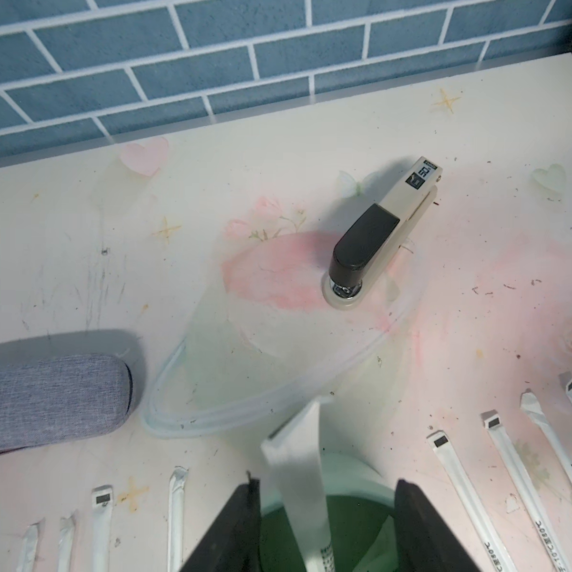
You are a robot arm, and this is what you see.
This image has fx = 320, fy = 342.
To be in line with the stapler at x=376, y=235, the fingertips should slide 38 mm right.
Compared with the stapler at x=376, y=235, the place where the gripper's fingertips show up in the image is lower.
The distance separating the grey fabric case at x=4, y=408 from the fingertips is 261 mm.
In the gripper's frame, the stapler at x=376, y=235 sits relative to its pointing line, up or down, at 23 mm up.
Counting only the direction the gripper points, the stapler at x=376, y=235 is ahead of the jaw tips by 176 mm.
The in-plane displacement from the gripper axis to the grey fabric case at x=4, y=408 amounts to 226 mm left and 73 mm down.
